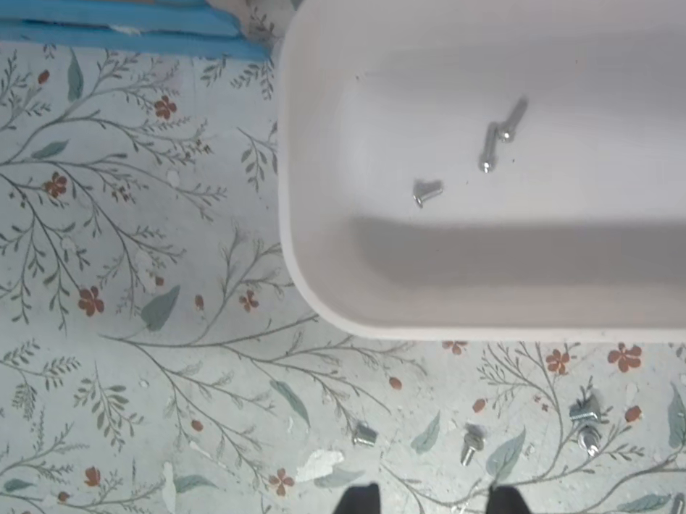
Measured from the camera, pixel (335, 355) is 303 mm away.
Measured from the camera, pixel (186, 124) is 334 mm away.
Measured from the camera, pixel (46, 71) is 367 mm away.
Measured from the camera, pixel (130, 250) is 349 mm away.
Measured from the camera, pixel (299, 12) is 234 mm away.
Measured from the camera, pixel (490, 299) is 269 mm away.
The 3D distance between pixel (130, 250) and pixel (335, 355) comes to 152 mm.
